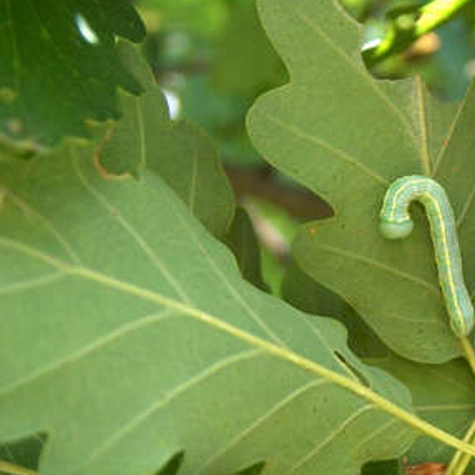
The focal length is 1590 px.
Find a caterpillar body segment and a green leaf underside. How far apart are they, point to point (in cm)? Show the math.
Caterpillar body segment: at (439, 239), depth ~ 25.9 cm
Green leaf underside: at (374, 153), depth ~ 25.8 cm
Offset in the image plane ~ 1.7 cm
Depth offset = 25.9 - 25.8 = 0.1 cm
Straight-line distance = sqrt(offset in the image plane**2 + depth offset**2) = sqrt(1.7**2 + 0.1**2) = 1.7 cm
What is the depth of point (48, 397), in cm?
21.7
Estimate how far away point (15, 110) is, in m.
0.230
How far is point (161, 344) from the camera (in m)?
0.224
